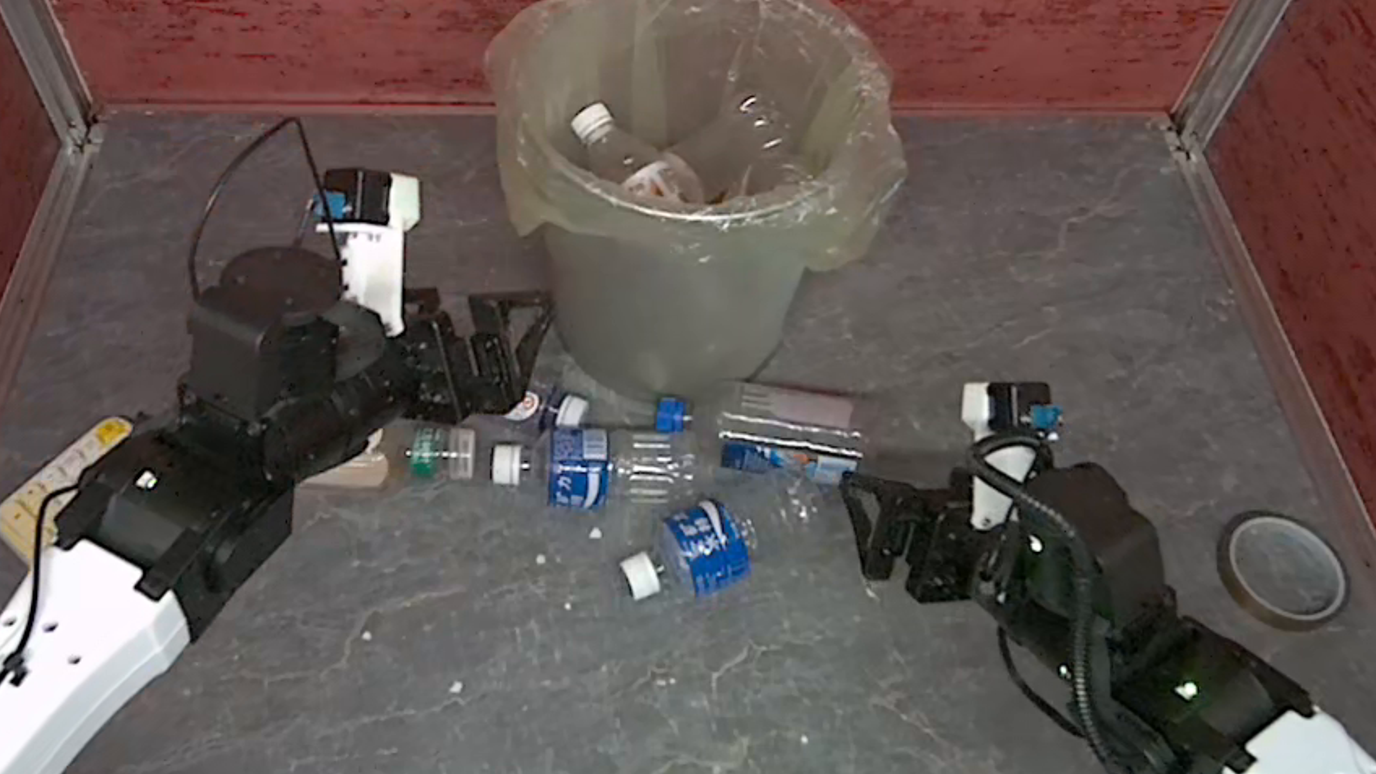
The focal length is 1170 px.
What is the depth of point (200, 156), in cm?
121.1
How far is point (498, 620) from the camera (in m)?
0.903
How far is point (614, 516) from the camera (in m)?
0.954
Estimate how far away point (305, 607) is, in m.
0.910
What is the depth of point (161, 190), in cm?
117.6
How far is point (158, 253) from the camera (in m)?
1.125
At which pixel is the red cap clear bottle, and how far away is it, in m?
(748, 143), 0.965 m
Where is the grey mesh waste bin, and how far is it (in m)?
(685, 148), 1.030 m
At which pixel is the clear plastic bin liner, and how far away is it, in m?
(687, 88), 1.014 m
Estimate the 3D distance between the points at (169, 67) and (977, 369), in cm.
86.3
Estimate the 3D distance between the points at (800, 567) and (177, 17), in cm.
79.7
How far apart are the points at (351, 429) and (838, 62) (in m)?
0.484
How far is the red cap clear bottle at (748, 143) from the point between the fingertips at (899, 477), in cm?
29.3
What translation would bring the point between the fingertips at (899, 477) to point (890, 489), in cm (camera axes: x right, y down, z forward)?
-3.2, -1.3, -9.6
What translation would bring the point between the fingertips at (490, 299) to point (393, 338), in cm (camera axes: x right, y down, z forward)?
-4.6, 1.6, -9.6
